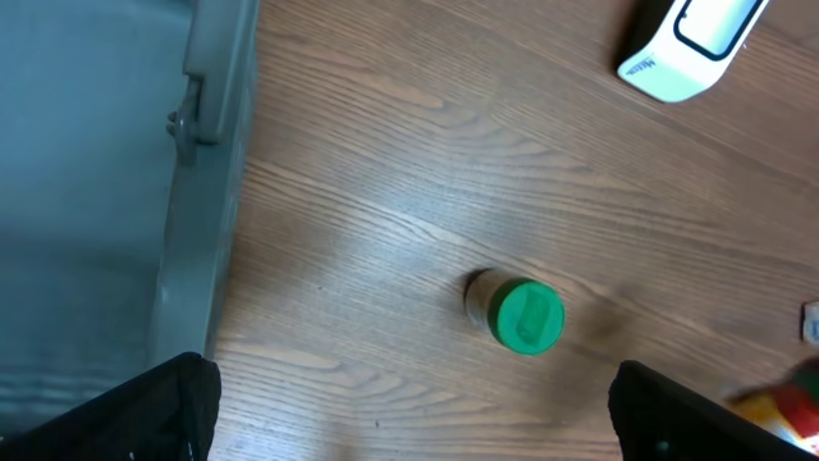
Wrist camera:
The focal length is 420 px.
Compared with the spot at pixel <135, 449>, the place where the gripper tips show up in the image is higher.
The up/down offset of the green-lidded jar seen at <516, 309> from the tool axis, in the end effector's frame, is 147 millimetres down.
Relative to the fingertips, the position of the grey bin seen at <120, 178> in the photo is higher.
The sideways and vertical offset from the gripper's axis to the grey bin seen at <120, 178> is 253 millimetres to the left and 44 millimetres down.
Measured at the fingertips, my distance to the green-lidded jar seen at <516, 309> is 284 millimetres.
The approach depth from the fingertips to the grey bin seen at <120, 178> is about 271 millimetres.
